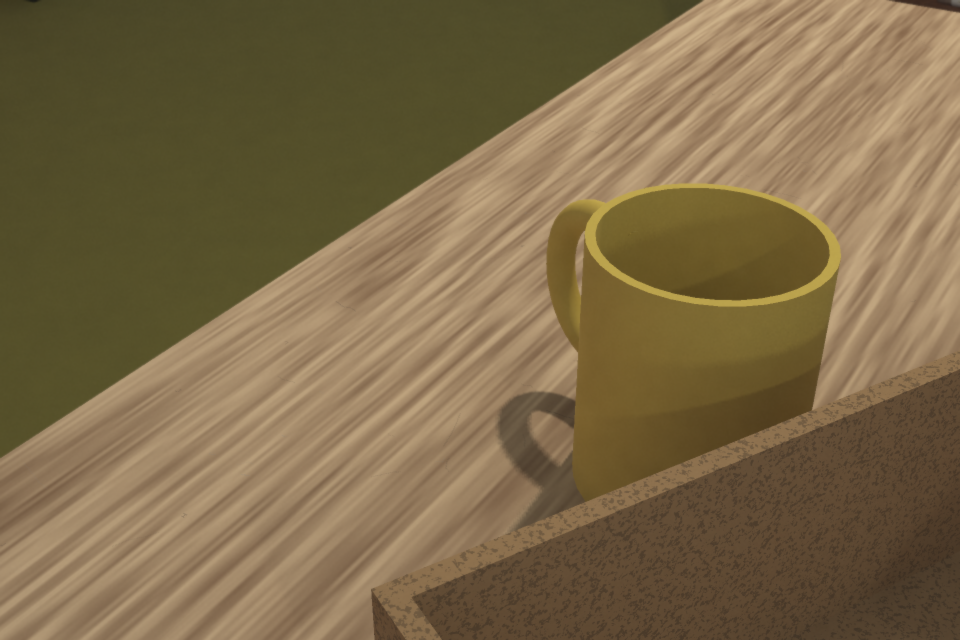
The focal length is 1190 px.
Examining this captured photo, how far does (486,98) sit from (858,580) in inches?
80.59

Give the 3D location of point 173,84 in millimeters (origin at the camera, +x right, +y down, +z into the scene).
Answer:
(-608, -467, 2364)

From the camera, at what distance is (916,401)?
29.1 centimetres

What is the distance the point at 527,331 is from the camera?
0.445 meters

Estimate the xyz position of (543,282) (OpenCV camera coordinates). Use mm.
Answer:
(25, -15, 475)

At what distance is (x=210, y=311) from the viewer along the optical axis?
1.658 metres

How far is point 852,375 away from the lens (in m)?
0.422

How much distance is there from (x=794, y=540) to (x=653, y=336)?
0.206ft

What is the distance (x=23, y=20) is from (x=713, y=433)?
106.13 inches

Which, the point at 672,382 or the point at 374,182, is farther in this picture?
the point at 374,182

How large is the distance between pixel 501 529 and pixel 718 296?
0.101 m

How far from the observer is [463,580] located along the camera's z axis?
0.236 metres

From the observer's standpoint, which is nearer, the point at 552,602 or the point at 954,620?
the point at 552,602

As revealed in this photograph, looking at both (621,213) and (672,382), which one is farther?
(621,213)

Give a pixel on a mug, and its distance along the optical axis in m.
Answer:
(680, 348), 0.312 m

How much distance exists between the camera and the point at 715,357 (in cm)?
31.2

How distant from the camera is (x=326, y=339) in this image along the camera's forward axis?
441 mm

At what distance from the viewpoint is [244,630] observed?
0.322 meters
